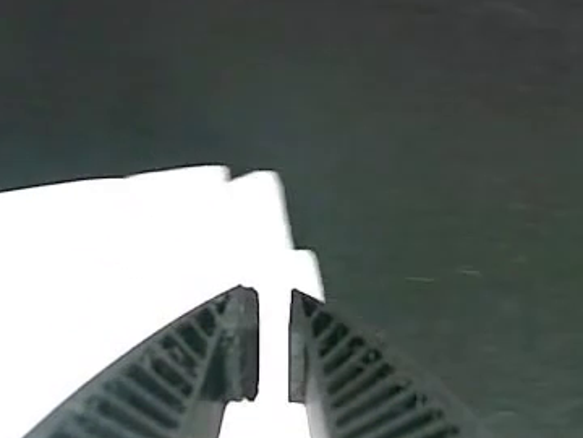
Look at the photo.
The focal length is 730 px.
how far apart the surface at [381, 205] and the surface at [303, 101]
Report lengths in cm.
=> 3 cm.
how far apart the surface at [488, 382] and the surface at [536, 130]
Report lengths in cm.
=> 6 cm.
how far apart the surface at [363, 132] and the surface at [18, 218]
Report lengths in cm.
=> 9 cm.
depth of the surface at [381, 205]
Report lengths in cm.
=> 19 cm.
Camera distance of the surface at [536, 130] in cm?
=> 19 cm.
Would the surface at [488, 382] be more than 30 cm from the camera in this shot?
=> No.
